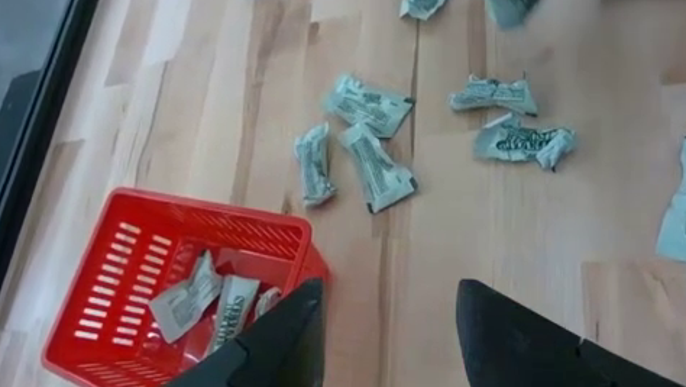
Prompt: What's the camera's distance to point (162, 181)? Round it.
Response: About 36 centimetres from the camera.

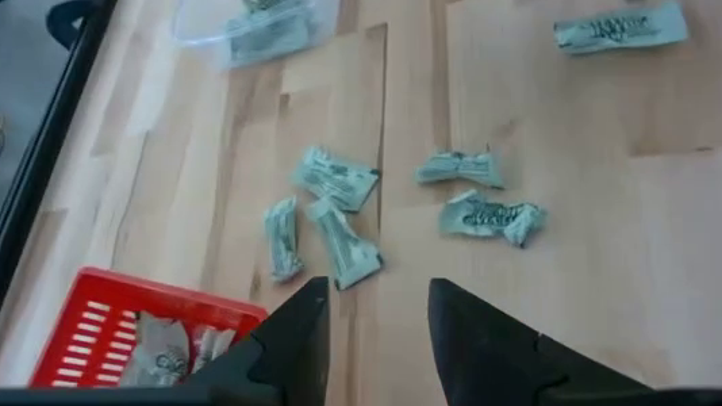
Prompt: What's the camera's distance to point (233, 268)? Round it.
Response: About 29 centimetres from the camera.

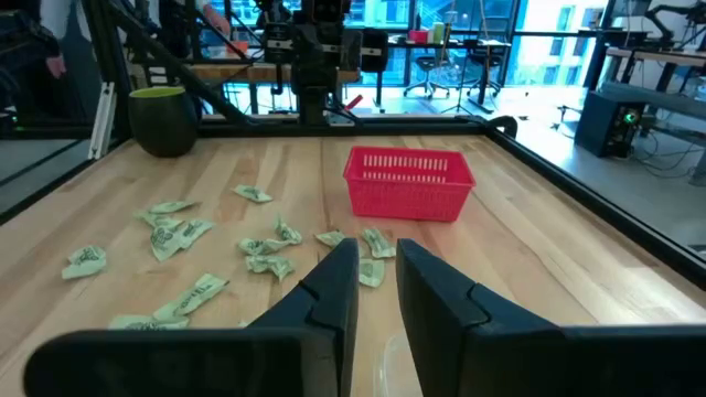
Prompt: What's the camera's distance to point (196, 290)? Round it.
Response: About 31 centimetres from the camera.

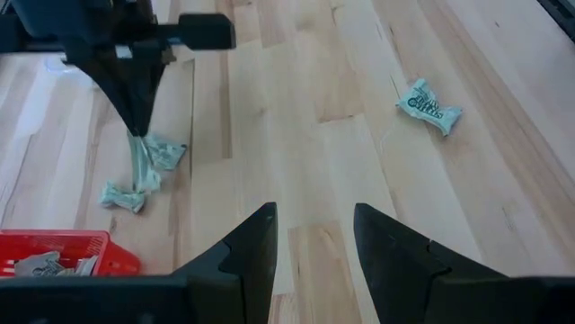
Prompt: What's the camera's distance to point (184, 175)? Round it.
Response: About 29 centimetres from the camera.

